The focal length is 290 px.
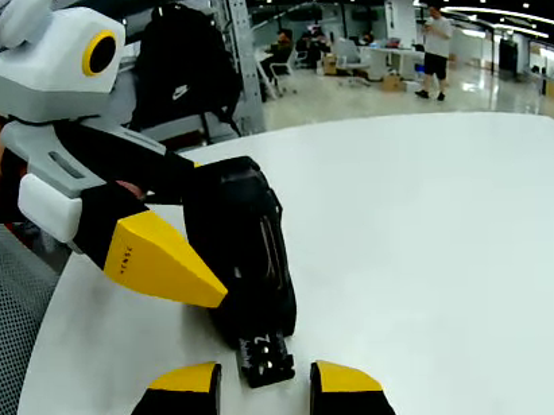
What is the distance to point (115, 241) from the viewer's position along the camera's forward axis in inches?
3.53

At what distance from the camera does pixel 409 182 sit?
0.997ft

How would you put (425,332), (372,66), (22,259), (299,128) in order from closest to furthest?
1. (425,332)
2. (22,259)
3. (299,128)
4. (372,66)

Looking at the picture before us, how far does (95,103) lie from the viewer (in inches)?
4.77

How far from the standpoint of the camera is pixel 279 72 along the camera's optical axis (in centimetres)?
478.2

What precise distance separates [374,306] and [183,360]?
0.127 m

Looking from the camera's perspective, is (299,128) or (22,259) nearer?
(22,259)

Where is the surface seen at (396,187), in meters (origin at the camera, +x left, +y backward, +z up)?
(-0.132, -0.295, 0.022)

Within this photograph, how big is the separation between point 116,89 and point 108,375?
1.242 meters

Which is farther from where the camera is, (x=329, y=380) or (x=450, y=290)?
(x=450, y=290)

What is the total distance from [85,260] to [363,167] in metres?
0.344

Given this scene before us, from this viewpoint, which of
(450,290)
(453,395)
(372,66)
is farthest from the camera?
(372,66)

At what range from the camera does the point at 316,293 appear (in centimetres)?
19.1

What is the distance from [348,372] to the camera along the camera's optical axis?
90 millimetres

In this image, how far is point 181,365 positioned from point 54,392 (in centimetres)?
10.5

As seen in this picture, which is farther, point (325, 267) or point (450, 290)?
point (325, 267)

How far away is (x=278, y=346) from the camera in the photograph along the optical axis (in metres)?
0.138

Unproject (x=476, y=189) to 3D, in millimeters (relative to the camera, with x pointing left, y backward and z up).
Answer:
(-232, -274, 24)

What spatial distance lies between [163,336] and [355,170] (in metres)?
0.278

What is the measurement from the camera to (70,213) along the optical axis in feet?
0.267

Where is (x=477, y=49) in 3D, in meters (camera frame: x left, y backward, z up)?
(-3.835, -3.814, 3.055)

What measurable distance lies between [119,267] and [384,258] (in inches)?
7.27

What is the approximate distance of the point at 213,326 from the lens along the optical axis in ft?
0.580
